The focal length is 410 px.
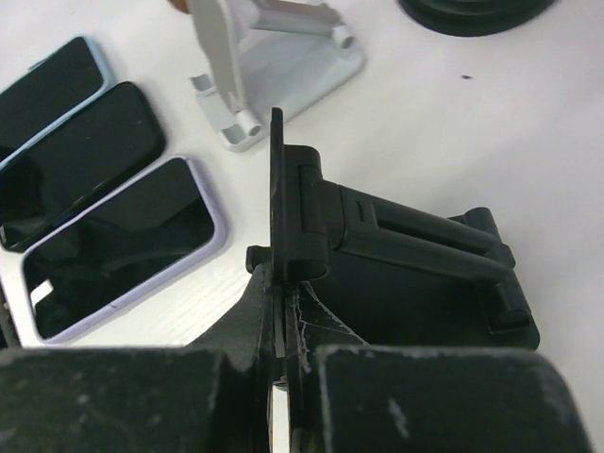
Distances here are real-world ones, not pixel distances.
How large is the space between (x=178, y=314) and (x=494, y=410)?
0.25 metres

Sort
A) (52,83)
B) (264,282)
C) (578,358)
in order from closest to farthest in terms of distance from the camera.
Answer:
(264,282)
(578,358)
(52,83)

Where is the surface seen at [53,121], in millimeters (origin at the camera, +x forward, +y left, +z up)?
(316, 199, 84)

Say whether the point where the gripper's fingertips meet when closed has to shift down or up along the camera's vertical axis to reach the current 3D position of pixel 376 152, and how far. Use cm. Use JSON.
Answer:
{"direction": "up", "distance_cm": 6.3}

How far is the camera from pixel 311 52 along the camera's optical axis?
0.932ft

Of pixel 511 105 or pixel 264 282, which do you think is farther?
pixel 511 105

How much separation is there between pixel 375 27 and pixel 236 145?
12.5cm

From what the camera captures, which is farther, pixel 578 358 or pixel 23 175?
pixel 23 175

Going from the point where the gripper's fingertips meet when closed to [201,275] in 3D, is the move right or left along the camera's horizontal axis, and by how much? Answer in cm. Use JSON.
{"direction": "left", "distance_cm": 5.7}

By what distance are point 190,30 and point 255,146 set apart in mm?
125

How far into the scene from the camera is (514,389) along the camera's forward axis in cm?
3.2

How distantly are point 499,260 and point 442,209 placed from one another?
69 millimetres

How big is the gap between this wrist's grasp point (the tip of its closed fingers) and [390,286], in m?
0.05

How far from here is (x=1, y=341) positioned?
0.28 metres

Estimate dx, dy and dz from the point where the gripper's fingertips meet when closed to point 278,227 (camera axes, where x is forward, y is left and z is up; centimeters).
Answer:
(-3.2, -0.1, 1.7)

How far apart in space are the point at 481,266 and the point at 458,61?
155 millimetres

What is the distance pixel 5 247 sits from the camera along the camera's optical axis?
0.966ft

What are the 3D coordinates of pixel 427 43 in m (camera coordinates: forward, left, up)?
(0.266, -0.081, 0.118)

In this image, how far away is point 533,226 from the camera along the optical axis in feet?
0.73

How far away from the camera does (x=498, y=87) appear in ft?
0.81

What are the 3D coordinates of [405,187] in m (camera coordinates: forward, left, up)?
(0.244, -0.061, 0.023)

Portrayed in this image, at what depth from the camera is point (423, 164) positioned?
24.5 centimetres

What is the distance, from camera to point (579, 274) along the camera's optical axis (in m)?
0.21

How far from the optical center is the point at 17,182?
308 millimetres

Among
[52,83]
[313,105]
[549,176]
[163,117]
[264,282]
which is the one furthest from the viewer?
[52,83]

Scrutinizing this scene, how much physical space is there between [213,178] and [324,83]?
9.8cm

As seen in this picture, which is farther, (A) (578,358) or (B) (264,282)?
(A) (578,358)
